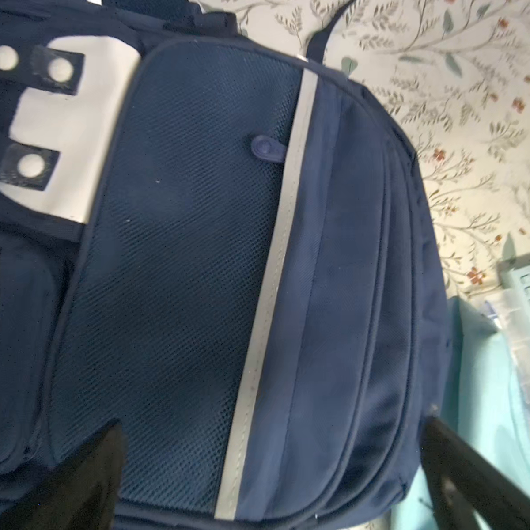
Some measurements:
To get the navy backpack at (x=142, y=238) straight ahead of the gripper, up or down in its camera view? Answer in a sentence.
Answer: For the jaws to point directly at the navy backpack, the camera frame direction is up.
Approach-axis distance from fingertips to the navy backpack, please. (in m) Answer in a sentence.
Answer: The fingertips would draw even with the navy backpack after a forward move of 0.077 meters.
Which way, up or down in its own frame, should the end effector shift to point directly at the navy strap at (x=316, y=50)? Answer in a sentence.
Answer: In the gripper's own frame, the vertical direction toward the navy strap at (x=316, y=50) is up.
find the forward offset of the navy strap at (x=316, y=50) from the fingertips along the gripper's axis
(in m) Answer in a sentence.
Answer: Along the tool axis, the navy strap at (x=316, y=50) sits beyond the tool tip by 0.314 meters.
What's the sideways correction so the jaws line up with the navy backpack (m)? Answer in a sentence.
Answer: The left/right displacement of the navy backpack relative to the tool tip is 0.064 meters left.
